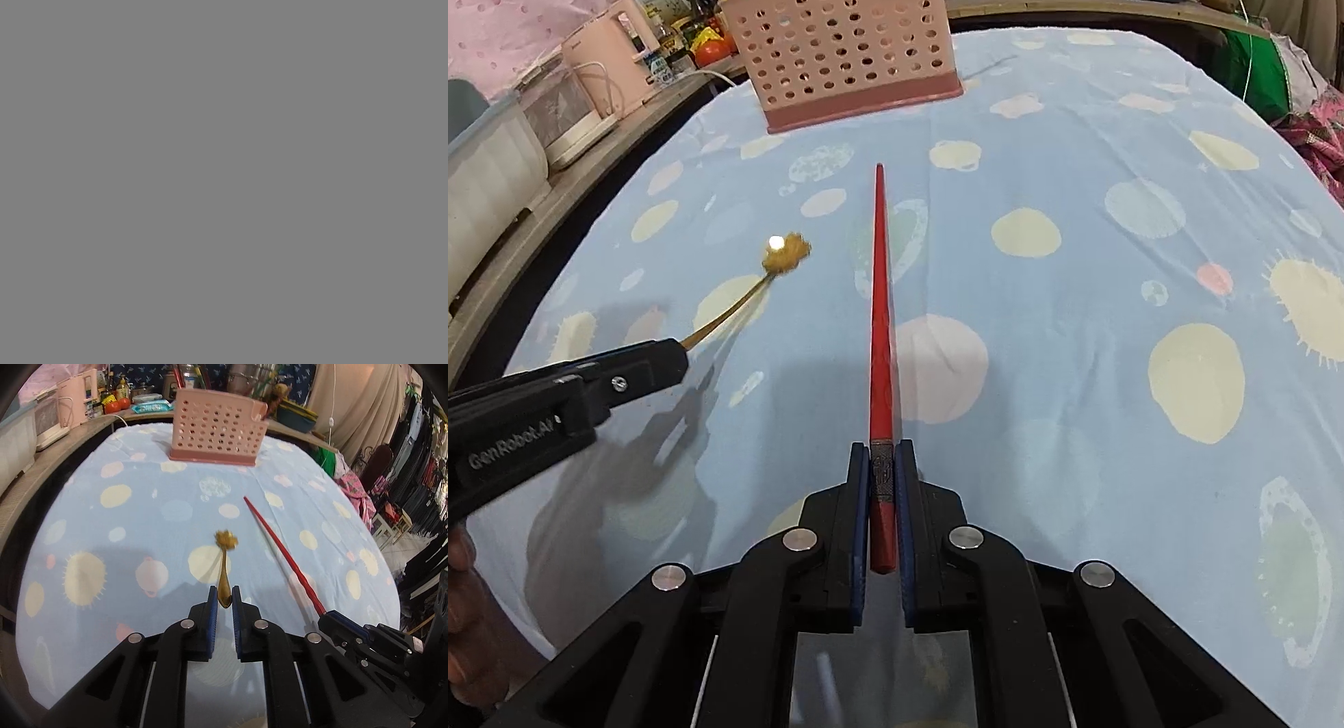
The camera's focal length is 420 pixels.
[INFO] the pink perforated utensil basket located at (846, 60) distance to camera: 29 centimetres
[INFO] lens-to-spoon located at (771, 276) distance: 22 centimetres
[INFO] sensor-to-point at (945, 344) distance: 17 centimetres
[INFO] the blue cloth located at (1155, 235) z distance from camera: 17 centimetres
[INFO] depth at the red chopstick located at (879, 303): 17 centimetres
[INFO] closest to lens, the point at (1121, 300) or the point at (1114, 161): The point at (1121, 300)
[INFO] measured distance the point at (1097, 199) to the point at (945, 344): 12 centimetres
[INFO] range the spoon located at (771, 276) to the pink perforated utensil basket located at (846, 60): 22 centimetres
